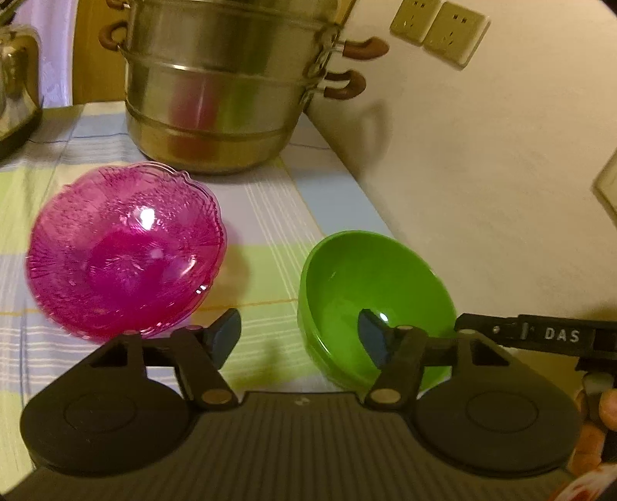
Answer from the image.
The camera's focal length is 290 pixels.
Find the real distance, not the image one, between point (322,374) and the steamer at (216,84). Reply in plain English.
From point (322,374) to the steamer at (216,84) it is 11.6in.
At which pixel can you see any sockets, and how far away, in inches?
(440,27), 10.9in
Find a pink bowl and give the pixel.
(123,251)
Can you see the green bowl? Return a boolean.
true
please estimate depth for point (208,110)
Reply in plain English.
The estimated depth of point (208,110) from the camera is 10.6in.
